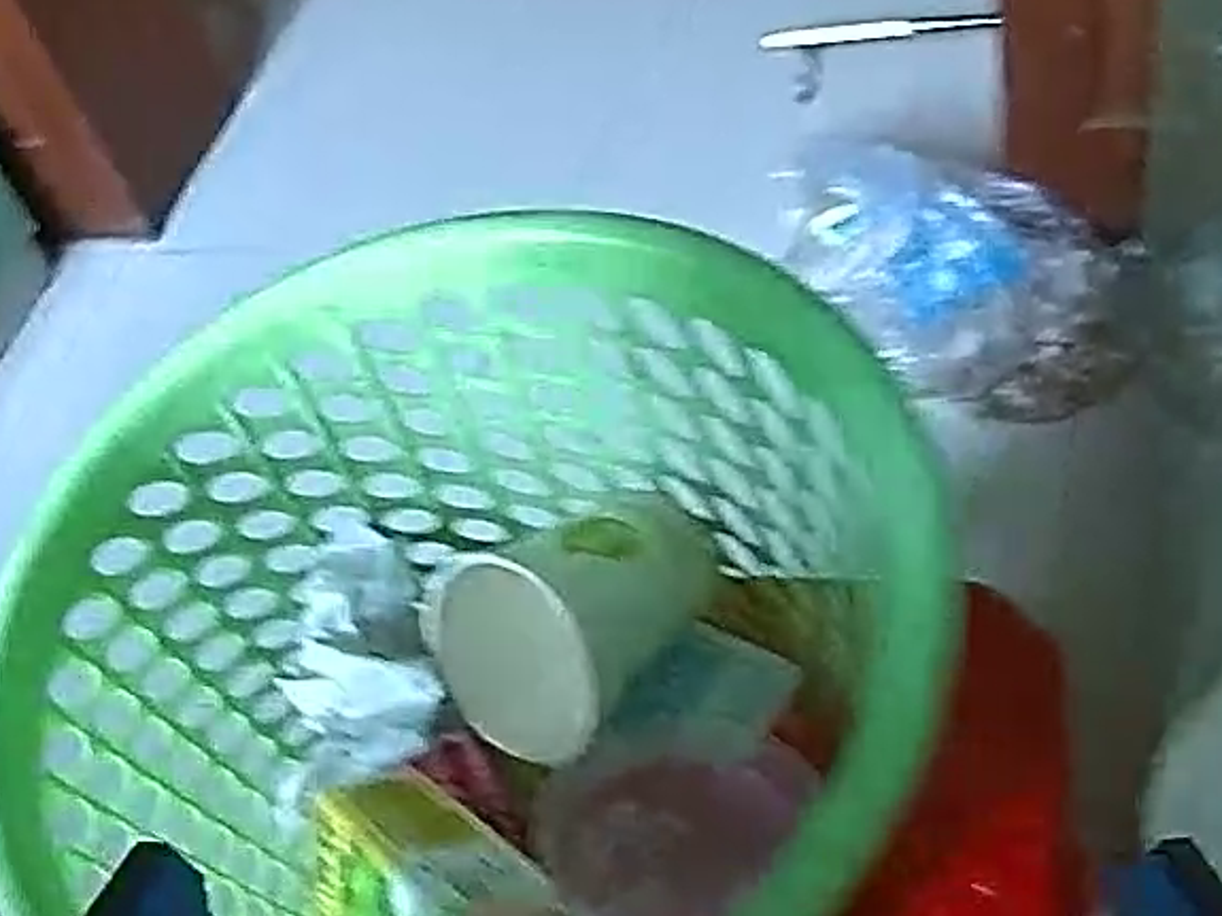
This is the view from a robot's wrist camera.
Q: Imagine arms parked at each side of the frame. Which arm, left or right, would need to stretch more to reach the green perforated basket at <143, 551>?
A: right
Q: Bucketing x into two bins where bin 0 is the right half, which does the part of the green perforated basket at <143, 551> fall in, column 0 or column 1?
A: column 1
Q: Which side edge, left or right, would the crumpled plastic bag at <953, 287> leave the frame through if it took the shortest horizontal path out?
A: right
